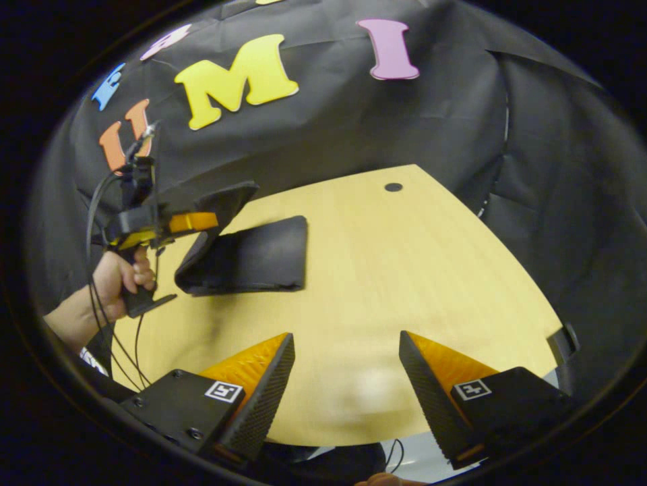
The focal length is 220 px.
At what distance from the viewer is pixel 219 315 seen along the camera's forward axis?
38.7cm

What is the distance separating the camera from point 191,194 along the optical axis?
65.3 cm

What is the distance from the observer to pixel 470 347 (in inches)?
9.06

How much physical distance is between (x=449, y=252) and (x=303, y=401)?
39.2 cm

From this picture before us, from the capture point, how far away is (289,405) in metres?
0.230

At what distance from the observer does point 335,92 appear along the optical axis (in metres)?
0.455

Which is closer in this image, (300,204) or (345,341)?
(345,341)

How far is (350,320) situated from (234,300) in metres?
0.243

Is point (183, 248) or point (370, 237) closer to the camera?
point (370, 237)

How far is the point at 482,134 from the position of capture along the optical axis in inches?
21.27

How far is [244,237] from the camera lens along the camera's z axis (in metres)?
0.524

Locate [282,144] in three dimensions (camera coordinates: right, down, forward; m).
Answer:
(-0.125, -0.325, 0.563)

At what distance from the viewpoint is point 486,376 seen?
0.191 feet

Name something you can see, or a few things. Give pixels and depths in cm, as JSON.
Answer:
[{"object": "pale wooden desk", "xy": [385, 270], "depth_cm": 37.6}, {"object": "jeans", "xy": [264, 256], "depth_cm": 45.8}]

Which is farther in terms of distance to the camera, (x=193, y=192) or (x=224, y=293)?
(x=193, y=192)

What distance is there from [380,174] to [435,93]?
1.266 feet

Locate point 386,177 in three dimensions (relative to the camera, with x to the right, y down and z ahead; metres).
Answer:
(0.194, -0.234, 0.632)

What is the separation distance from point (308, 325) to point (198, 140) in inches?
25.58
